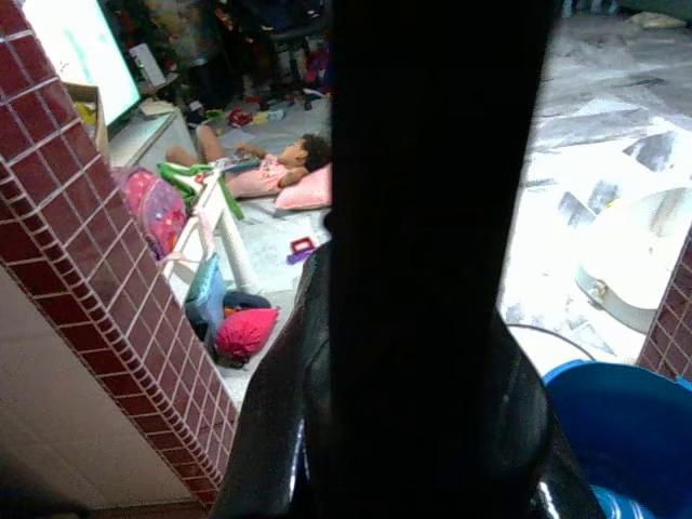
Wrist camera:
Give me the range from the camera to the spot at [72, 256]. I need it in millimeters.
523

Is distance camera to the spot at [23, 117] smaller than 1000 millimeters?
Yes.

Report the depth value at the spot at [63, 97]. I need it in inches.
21.8

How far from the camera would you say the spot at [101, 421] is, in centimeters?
68.3

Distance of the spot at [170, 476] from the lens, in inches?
30.6

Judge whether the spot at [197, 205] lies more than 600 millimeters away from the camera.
Yes.

